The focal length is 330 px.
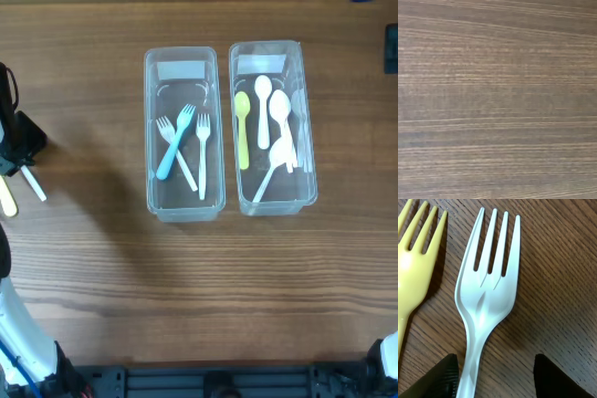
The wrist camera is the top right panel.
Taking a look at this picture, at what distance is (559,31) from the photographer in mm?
354

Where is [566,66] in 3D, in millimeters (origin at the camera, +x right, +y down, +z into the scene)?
(74, -36, 347)

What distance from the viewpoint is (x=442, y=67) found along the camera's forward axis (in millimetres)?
338

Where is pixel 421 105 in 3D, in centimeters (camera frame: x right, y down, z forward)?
(-6.9, 0.6, 33.1)

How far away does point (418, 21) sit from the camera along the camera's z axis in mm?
345

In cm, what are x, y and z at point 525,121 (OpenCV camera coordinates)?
(2.9, 2.3, 33.4)

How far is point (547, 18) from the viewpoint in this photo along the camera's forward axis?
356 mm

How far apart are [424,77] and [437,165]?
3.33 inches

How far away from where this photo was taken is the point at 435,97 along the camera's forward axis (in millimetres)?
333

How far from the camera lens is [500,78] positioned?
340 millimetres

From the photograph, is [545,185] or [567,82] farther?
[567,82]

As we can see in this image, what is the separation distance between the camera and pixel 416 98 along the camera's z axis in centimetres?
33.1

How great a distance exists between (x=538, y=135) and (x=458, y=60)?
11.0 centimetres

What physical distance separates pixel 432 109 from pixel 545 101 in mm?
109

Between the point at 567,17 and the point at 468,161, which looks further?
the point at 567,17

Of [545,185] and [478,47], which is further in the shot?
[478,47]

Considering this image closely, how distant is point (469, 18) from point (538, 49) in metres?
0.07

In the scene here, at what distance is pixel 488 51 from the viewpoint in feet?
1.13

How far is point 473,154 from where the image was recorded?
32.4 cm

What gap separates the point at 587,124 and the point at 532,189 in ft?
0.29

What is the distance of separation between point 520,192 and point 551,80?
0.12m
